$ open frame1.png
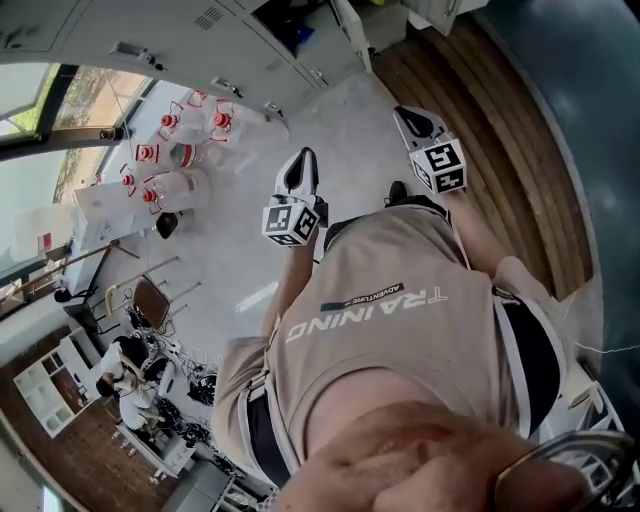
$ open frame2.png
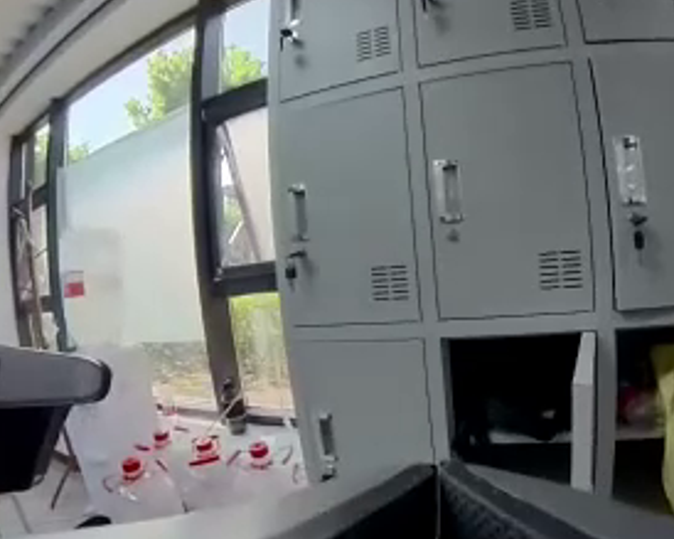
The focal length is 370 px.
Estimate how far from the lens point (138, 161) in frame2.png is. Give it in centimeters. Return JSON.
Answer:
{"answer_cm": 201.6}
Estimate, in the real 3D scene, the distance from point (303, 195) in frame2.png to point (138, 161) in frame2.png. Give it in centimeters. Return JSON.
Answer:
{"answer_cm": 172.4}
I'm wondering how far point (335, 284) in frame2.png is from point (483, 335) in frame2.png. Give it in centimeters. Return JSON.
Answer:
{"answer_cm": 28.1}
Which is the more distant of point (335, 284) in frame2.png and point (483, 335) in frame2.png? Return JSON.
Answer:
{"answer": "point (335, 284) in frame2.png"}
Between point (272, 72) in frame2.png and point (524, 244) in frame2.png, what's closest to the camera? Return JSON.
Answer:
{"answer": "point (524, 244) in frame2.png"}
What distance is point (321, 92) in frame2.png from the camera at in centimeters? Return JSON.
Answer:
{"answer_cm": 69.2}
